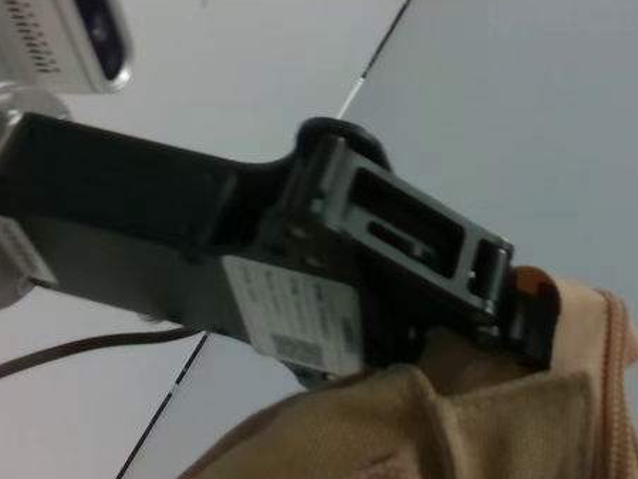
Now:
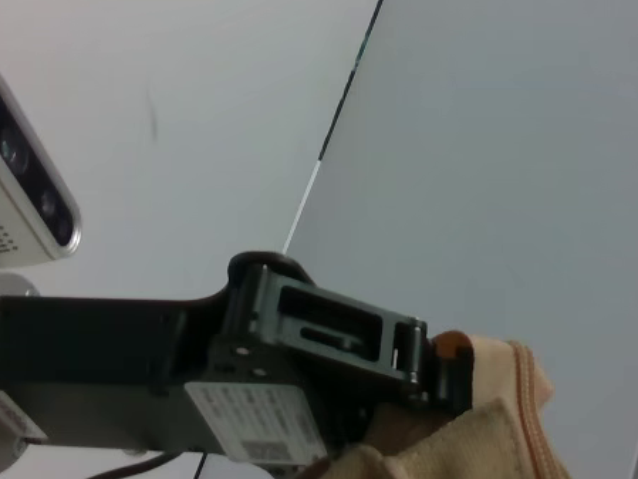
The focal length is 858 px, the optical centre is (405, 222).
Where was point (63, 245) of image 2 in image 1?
[109, 78]
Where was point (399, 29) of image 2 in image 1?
out of view
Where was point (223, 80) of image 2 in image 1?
out of view
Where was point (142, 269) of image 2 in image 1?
[178, 138]
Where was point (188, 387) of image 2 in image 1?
[226, 261]
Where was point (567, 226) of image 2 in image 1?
[633, 185]
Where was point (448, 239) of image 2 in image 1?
[500, 173]
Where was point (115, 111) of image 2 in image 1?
out of view
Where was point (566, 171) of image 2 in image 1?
out of view
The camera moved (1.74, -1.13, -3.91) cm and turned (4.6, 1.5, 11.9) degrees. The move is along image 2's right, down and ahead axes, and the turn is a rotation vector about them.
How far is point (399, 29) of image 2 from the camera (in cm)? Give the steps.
Same point in image 1: out of view, so can't triangulate
Estimated depth ≈ 82.5 cm
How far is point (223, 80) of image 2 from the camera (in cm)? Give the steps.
Same point in image 1: out of view, so can't triangulate
Estimated depth ≈ 76.8 cm
